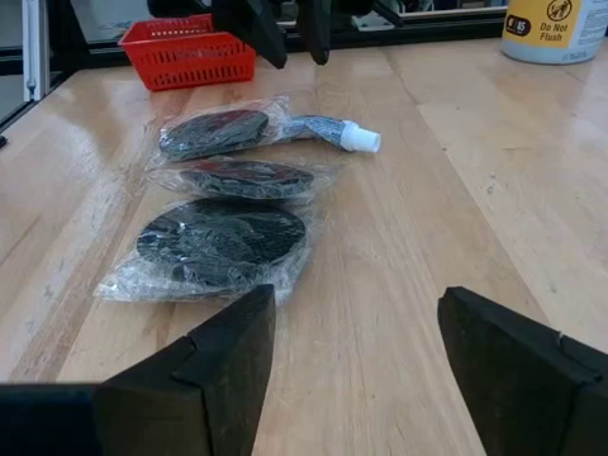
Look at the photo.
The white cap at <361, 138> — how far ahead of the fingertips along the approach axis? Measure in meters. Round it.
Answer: about 0.24 m
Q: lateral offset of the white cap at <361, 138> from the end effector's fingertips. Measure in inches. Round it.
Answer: right 1 in
